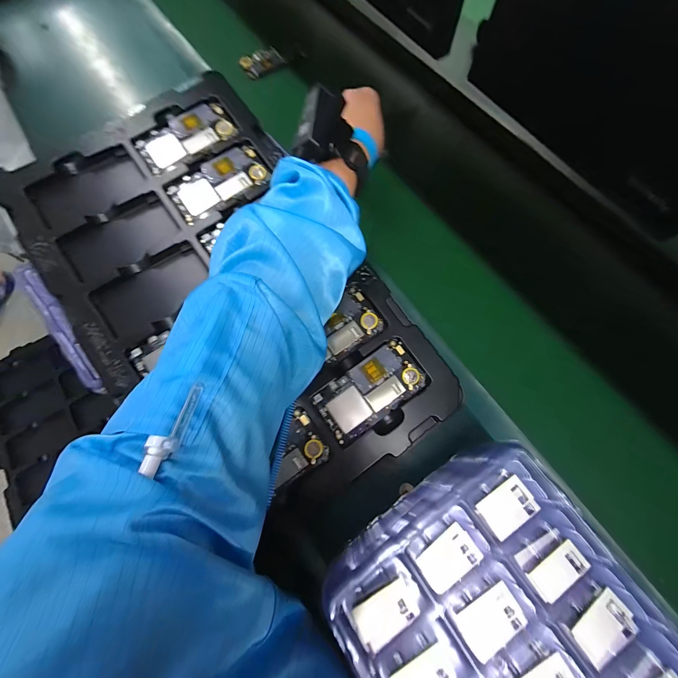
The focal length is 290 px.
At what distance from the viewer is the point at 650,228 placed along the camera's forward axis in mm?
373

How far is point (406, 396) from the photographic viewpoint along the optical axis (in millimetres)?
348

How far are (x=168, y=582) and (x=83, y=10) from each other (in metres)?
1.079

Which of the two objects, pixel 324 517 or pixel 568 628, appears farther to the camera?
pixel 324 517

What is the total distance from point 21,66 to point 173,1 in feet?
1.249

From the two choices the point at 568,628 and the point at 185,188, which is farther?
the point at 185,188

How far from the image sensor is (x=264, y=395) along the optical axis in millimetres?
194

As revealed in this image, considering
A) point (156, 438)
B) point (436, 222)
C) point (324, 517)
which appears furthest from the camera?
point (436, 222)

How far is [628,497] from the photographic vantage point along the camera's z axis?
0.687 m

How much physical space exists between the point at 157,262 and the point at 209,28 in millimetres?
771

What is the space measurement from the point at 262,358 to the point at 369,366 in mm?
178

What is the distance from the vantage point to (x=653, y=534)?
0.595 metres

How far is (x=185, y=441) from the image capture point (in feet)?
0.496

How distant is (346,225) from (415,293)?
0.421 m

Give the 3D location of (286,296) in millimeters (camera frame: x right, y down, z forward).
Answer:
(-40, -33, 226)

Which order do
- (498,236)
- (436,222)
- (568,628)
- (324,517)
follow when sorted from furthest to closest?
(436,222)
(498,236)
(324,517)
(568,628)

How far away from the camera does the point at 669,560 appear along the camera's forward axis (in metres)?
0.551

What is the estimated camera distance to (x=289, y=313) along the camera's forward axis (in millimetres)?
219

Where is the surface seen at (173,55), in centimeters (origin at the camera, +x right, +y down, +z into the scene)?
(-34.0, -58.2, 60.3)

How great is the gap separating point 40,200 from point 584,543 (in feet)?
2.185

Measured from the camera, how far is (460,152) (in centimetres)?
55.8

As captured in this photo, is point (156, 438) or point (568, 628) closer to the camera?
point (156, 438)

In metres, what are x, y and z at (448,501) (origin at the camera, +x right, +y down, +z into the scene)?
(0.089, 0.133, 0.240)
